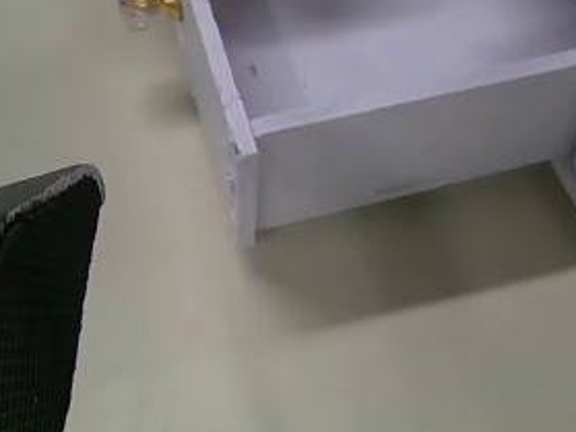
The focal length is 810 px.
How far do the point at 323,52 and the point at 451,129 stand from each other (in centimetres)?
6.3

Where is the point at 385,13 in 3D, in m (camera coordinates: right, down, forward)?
(0.032, -0.067, 0.266)

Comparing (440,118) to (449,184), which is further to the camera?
(449,184)

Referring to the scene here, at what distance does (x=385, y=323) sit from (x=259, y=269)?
3.8cm

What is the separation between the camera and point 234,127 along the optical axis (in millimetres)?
189

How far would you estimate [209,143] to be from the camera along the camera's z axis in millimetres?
240

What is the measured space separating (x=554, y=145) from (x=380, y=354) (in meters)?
0.081

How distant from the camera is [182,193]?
0.787ft

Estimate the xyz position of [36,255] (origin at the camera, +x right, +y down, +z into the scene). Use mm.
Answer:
(-24, 4, 80)

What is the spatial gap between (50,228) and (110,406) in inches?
5.24

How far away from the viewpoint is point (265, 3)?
0.265 metres

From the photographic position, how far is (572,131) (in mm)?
235

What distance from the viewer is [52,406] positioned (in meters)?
0.087

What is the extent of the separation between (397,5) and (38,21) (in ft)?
0.397

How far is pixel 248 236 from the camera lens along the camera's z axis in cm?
22.5

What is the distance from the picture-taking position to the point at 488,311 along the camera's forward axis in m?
0.230

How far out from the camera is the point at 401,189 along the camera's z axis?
0.232 meters

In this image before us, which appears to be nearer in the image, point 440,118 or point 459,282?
point 440,118

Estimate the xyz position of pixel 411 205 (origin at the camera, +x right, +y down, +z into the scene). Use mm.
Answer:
(37, -3, 243)

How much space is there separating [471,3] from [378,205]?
0.082 metres
